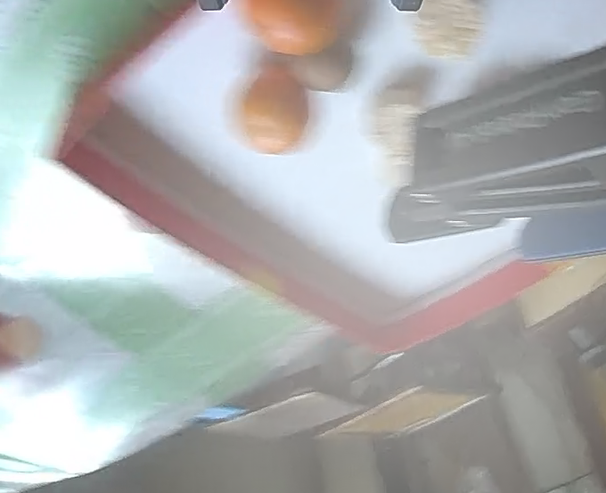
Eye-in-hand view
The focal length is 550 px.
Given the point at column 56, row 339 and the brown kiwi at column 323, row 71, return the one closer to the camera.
That would be the brown kiwi at column 323, row 71.
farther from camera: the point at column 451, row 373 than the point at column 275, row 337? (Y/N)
Y
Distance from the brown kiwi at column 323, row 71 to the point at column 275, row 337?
Looks like 23.2 cm.
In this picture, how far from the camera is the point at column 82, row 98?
Its depth is about 19.6 cm.
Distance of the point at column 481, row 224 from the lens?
Maybe 14.7 cm.
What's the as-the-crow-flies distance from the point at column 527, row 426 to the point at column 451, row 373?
About 53.2 cm apart.
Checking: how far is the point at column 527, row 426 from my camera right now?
About 182.9 cm from the camera.
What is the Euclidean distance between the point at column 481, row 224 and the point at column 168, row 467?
Just about 166.1 cm.
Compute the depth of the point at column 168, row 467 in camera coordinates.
Roughly 157.9 cm.
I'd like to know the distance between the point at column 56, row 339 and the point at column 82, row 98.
About 21.5 cm apart.
